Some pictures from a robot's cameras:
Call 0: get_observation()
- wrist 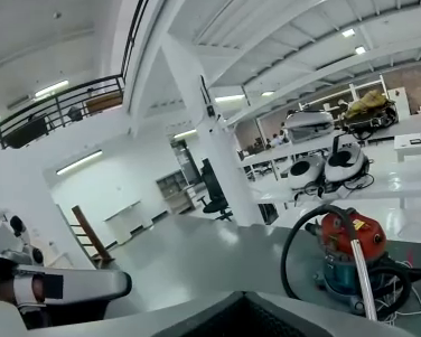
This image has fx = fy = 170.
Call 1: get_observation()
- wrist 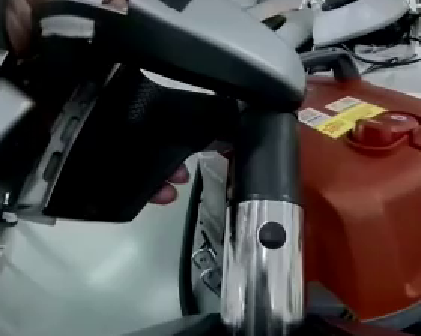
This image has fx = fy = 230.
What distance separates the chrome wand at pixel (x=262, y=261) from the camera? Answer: about 0.08 meters
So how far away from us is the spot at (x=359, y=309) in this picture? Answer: about 0.10 meters
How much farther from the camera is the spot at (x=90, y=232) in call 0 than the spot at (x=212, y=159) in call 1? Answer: 2.83 meters
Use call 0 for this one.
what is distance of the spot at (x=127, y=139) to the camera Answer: about 4.85 meters
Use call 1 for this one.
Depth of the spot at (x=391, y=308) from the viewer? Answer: about 0.09 meters
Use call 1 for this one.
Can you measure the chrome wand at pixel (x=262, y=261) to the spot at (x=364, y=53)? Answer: about 0.67 meters
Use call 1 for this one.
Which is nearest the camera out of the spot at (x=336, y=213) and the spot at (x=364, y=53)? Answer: the spot at (x=336, y=213)
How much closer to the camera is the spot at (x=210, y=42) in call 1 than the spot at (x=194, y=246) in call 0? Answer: 1.97 meters
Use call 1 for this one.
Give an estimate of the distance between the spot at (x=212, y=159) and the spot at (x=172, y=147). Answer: about 0.10 meters
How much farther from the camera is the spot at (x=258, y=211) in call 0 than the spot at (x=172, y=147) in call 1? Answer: 1.79 meters
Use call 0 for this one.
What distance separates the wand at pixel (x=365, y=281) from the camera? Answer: about 0.31 meters
